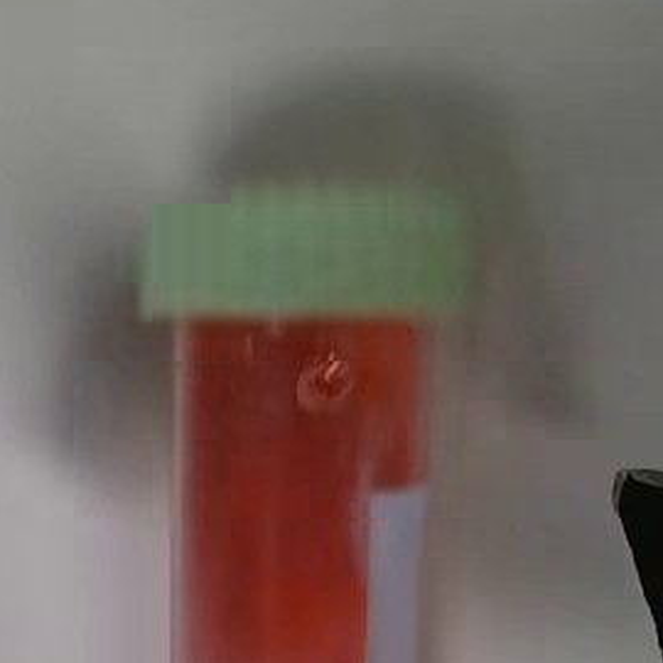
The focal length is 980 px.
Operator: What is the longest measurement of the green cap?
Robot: I'd put the green cap at 3.4 centimeters.
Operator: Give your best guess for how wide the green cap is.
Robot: roughly 1.3 centimeters
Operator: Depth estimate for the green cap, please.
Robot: About 9.8 centimeters from the camera.
